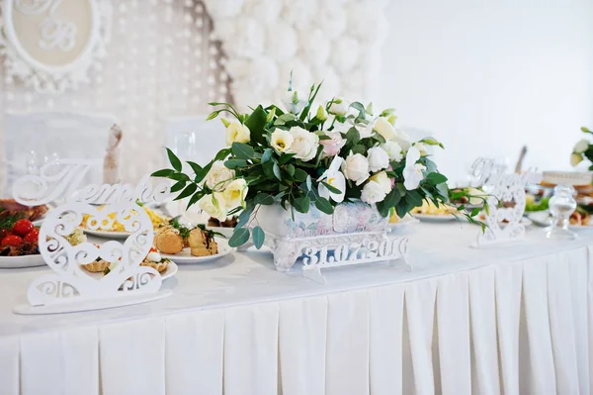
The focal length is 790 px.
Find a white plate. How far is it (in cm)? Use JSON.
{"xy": [163, 274], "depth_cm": 167.7}
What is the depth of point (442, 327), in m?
1.820
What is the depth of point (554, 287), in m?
2.036
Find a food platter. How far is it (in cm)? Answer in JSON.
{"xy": [200, 259], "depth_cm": 181.3}
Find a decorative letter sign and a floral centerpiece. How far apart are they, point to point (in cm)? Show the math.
Decorative letter sign: at (92, 218), depth ≈ 166.1 cm
Floral centerpiece: at (309, 163), depth ≈ 173.6 cm
Difference in the image plane ≈ 47.3 cm
Depth difference = 173.6 − 166.1 = 7.5 cm
Total distance = √(difference in the image plane² + depth difference²) = √(47.3² + 7.5²) = 47.9 cm
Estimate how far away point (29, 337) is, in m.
1.428
